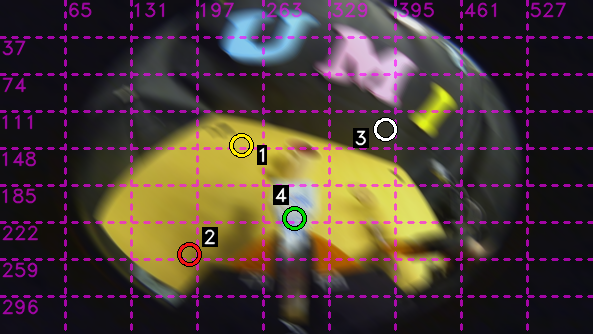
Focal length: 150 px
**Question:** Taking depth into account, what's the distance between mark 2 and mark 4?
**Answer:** Looks like 217 millimeters.

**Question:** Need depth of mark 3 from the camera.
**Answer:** Mark 3 sits about 561 millimeters away.

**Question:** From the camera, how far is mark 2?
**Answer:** Approximately 166 millimeters.

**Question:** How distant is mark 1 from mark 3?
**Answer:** ~607 millimeters

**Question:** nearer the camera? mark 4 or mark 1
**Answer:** mark 4

